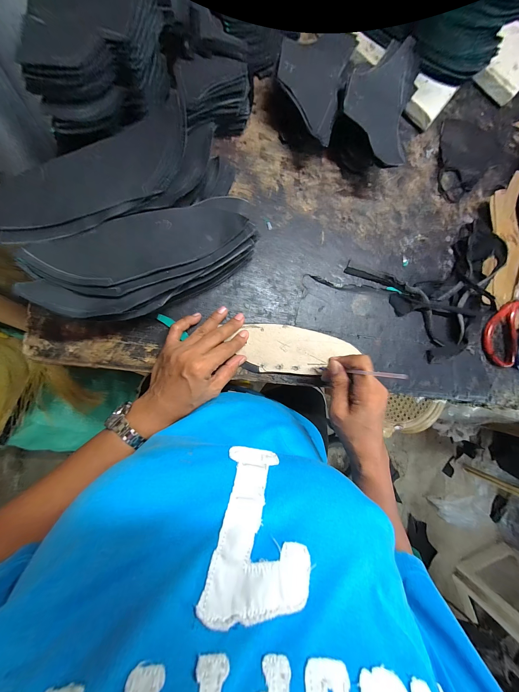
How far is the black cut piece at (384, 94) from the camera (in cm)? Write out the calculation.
Endpoints: (408, 37), (389, 167)
Real size ≈ 16.8 cm
Apparent size = √((408 - 389)² + (167 - 37)²) = 131 px
Focal length ≈ 240 px
Distance from the camera = focal length · real size / apparent size = 240 · 16.8 / 131 = 30.8 cm
